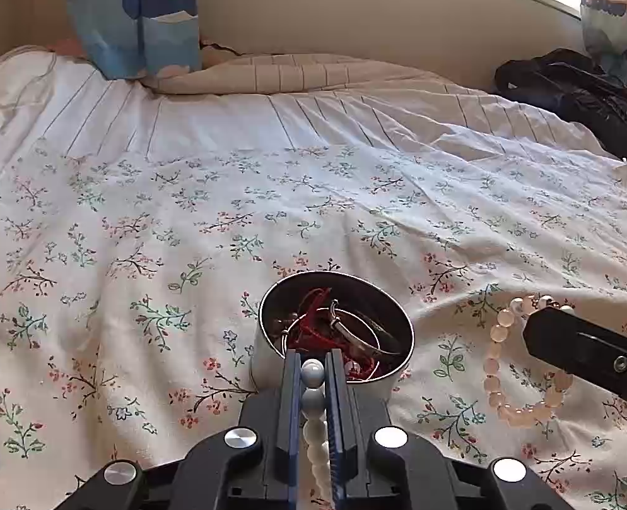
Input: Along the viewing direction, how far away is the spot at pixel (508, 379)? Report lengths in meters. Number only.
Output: 0.245
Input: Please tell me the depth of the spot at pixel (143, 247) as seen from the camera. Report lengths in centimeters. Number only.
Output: 33.2
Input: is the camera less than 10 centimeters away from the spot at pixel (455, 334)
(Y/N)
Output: N
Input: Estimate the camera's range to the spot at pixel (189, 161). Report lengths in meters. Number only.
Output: 0.524
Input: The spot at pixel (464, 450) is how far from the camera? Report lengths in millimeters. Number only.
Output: 207
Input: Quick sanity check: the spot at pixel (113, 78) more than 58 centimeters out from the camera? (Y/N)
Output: Y
